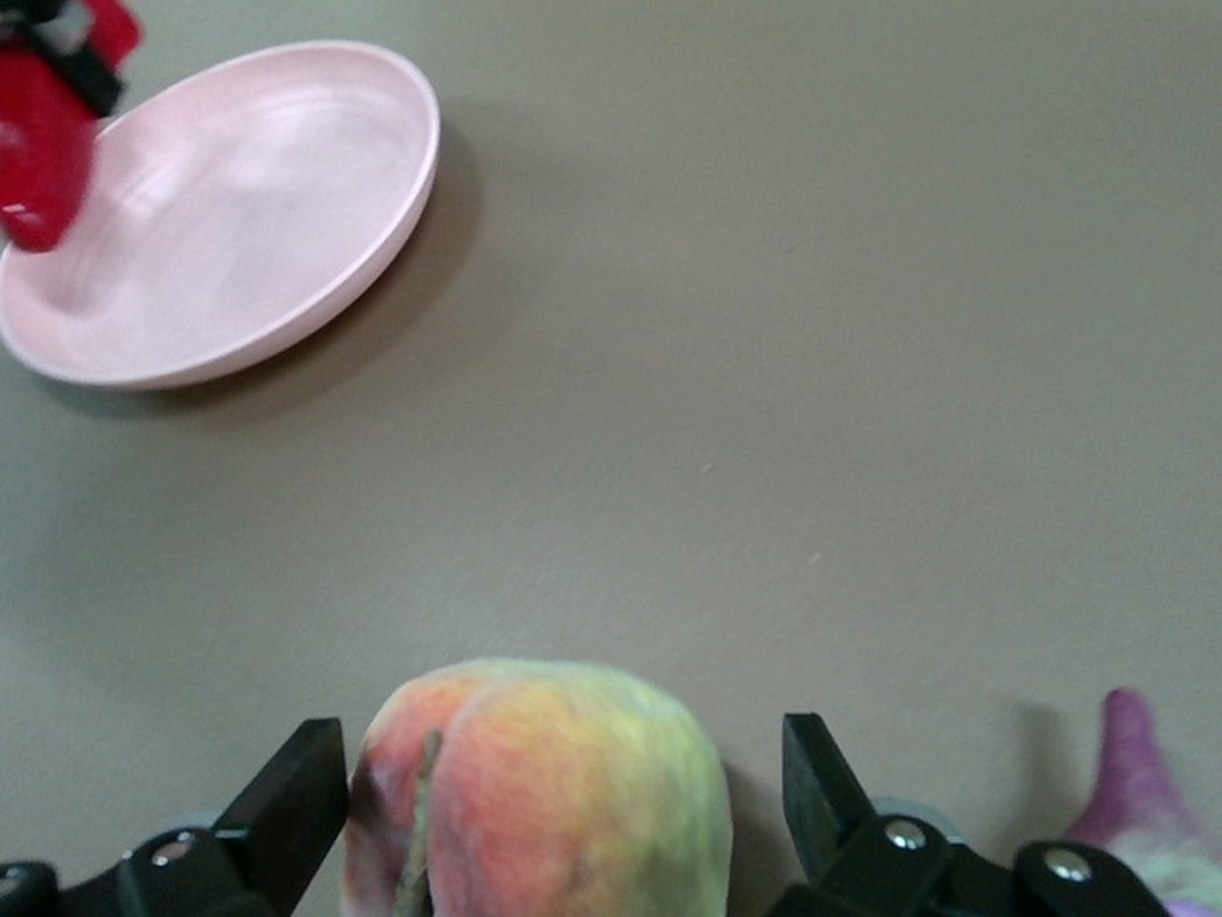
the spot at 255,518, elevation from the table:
0.0 centimetres
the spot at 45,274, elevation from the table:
2.4 centimetres
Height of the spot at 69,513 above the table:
0.0 centimetres
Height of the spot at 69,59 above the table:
9.4 centimetres
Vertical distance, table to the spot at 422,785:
6.2 centimetres
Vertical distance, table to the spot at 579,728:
6.1 centimetres
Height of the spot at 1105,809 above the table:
1.9 centimetres
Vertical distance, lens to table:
20.1 centimetres
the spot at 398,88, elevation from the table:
2.4 centimetres
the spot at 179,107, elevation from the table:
3.1 centimetres
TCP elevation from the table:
3.5 centimetres
